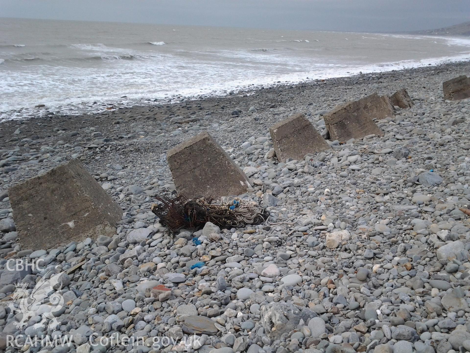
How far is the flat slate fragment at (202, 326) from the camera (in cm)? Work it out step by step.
Opposite edges: (181, 328), (218, 330)
Actual span ≈ 23.6 cm
Span in pixels = √((218 − 181)² + (330 − 328)²) = 37 px
Focal length ≈ 360 px
Distance = focal length × actual span / span in pixels = 360 × 23.6 / 37 = 229.6 cm
